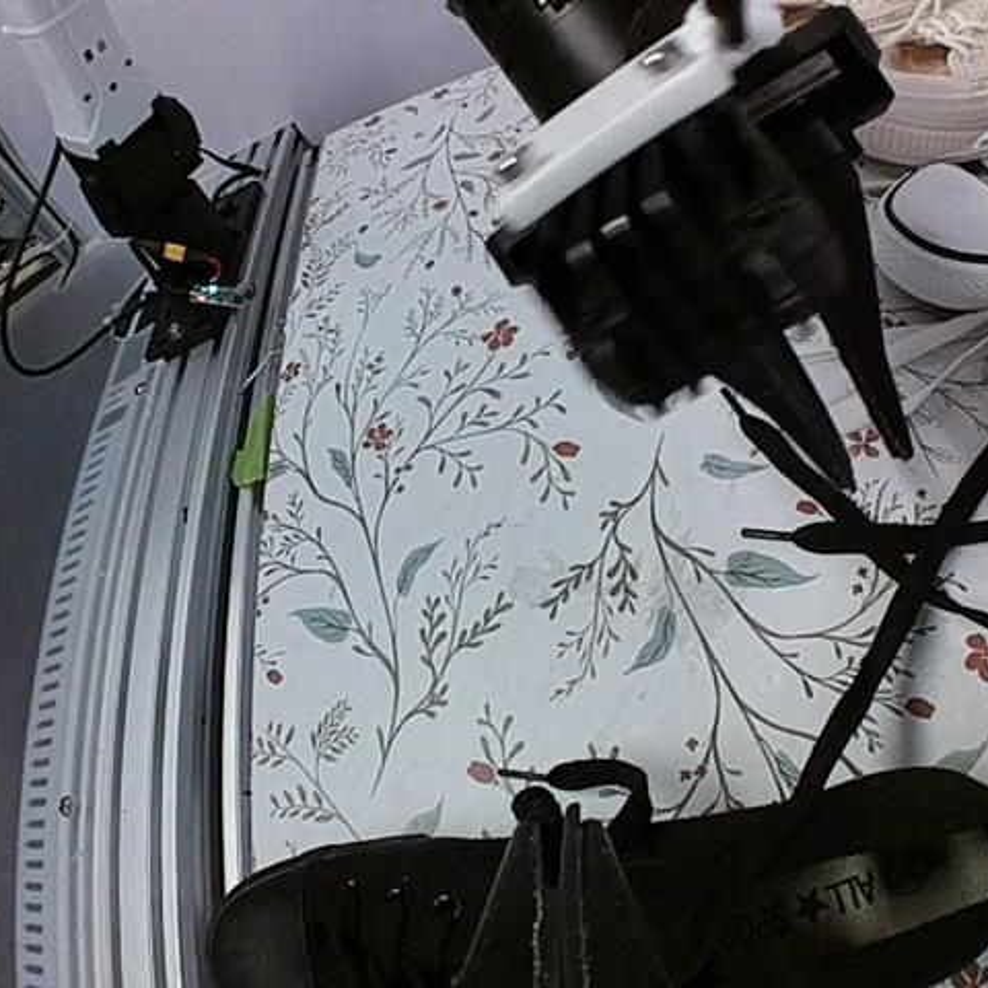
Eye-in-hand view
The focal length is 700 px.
Pushing the printed insole at (844,904) leftward: does that bring it nearer the image centre? Answer: yes
Would the lens need a longer focus distance for the printed insole at (844,904) than for the shoe at (976,235)? Answer: no
Would a student be correct in claiming the camera is closer to the printed insole at (844,904) than to the shoe at (976,235)? Answer: yes
To keep clear of the printed insole at (844,904), should the operator jog the gripper to the left or right, as seen in the camera image? Answer: left
